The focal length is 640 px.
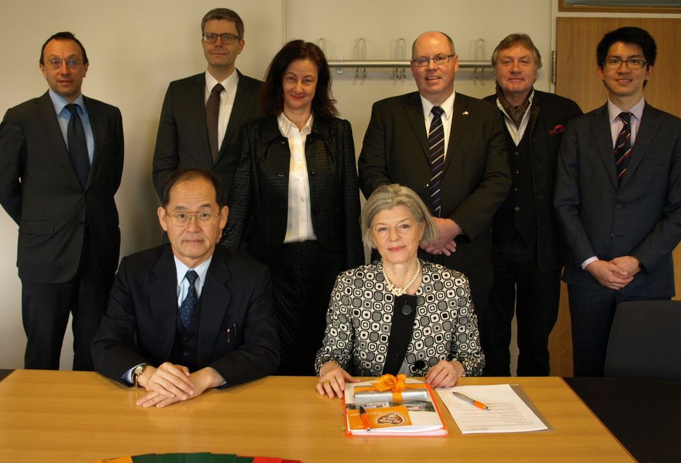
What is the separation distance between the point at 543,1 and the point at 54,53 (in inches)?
114

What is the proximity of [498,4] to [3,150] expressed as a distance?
2975 mm

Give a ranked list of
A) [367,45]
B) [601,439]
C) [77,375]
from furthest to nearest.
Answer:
[367,45], [77,375], [601,439]

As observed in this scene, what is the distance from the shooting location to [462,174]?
2.86 m

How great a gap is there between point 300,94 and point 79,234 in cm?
128

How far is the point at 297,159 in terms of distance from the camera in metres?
2.89

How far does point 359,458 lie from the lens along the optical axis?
1418mm

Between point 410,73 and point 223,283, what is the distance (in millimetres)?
2444

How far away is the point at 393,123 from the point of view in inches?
117

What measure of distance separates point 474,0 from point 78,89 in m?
2.43

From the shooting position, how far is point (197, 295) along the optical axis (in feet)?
6.94

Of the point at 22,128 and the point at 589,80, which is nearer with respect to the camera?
the point at 22,128

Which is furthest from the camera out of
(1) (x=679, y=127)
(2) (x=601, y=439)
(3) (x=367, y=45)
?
(3) (x=367, y=45)

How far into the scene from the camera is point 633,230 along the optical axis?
9.03ft

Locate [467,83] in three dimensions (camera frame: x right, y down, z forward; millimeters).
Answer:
(810, -943, 4079)

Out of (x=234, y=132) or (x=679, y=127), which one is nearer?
(x=679, y=127)

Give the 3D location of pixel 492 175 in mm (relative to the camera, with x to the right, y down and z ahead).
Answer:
(683, -251, 2862)

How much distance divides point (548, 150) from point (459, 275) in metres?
1.22

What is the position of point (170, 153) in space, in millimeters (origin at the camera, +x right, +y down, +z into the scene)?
(-883, -409, 3334)

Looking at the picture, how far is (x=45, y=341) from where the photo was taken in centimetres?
310

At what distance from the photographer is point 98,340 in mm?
2006

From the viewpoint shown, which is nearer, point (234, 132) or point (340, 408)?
point (340, 408)

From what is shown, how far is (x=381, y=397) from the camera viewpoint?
1.72m
